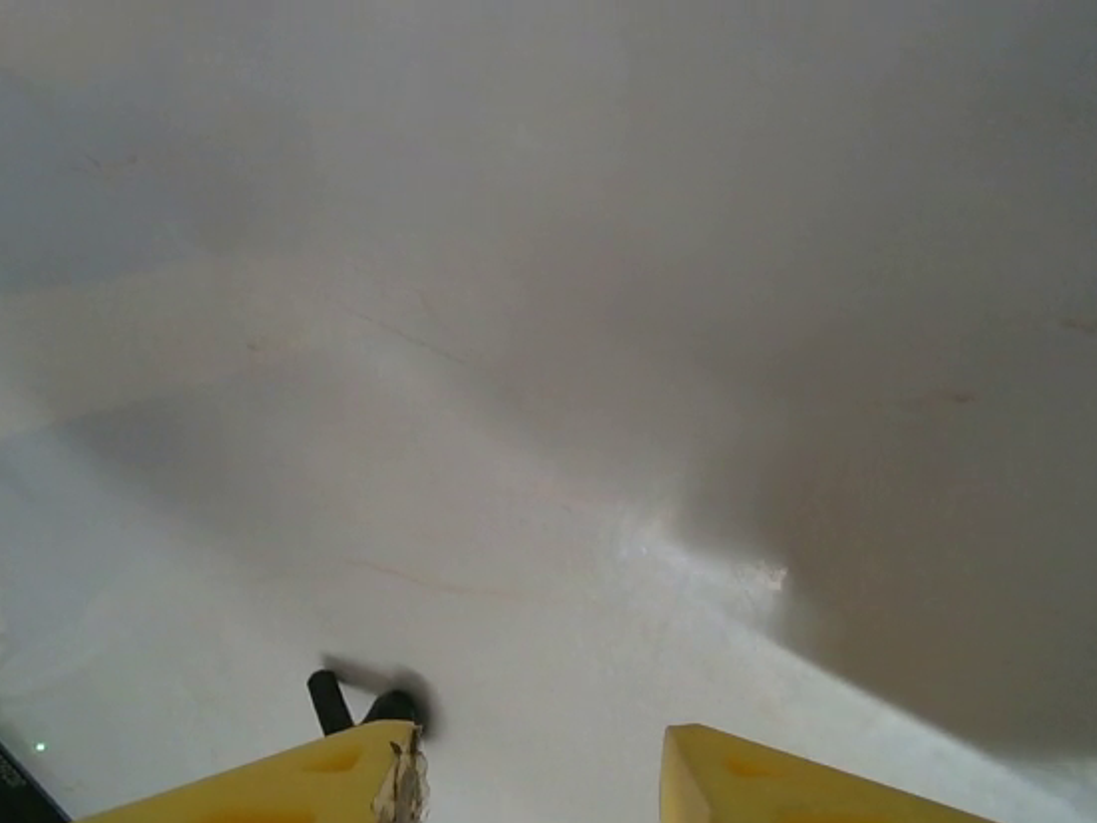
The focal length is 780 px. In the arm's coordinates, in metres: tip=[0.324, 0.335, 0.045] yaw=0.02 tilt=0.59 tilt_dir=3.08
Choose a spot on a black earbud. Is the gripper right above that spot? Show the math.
Black earbud: at (327, 700)
Going straight down, the gripper lands at: (646, 643)
Gap right in the image ≈ -0.068 m
Gap up in the image ≈ -0.039 m
Image right, in the arm's axes = (cos(yaw), sin(yaw)) = (cos(0.02), sin(0.02)) = (1.000, 0.020)
Image up, in the arm's axes = (-sin(yaw), cos(yaw)) = (-0.020, 1.000)
Move = gap right × image right + gap up × image up = -0.068 × (1.000, 0.020) + (-0.039) × (-0.020, 1.000) = (-0.067, -0.040) m
Goal = tip + move = (0.324, 0.335) + (-0.067, -0.040) = (0.257, 0.295) m
Length of the move = √((-0.067)² + (-0.040)²) = 0.078 m
Lined up (within 0.02 m)? 0.078 ≥ 0.02, so no
